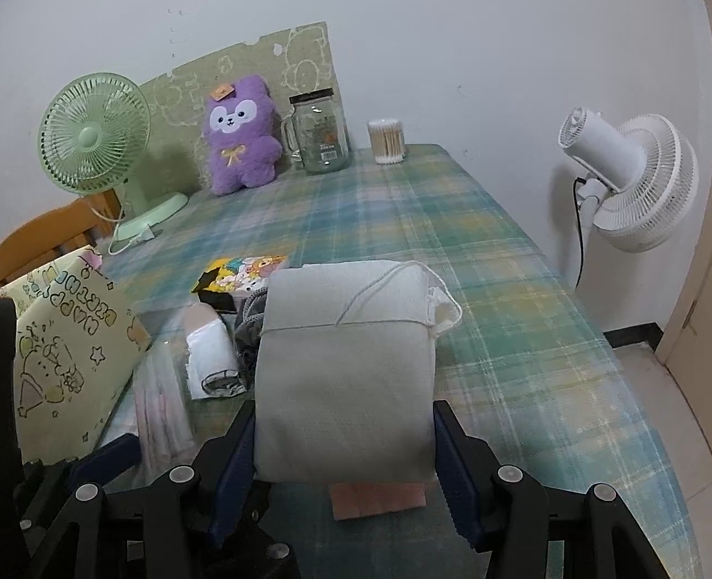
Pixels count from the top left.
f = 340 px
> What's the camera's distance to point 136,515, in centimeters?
Somewhere near 5.5 centimeters.
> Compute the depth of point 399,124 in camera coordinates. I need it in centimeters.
51.0 centimeters or so.
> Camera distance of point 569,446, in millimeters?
Close to 126 millimeters.
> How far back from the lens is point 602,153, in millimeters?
Approximately 435 millimeters.
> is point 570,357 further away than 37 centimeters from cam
No.
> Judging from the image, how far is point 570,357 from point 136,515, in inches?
About 8.4 inches, straight-line.
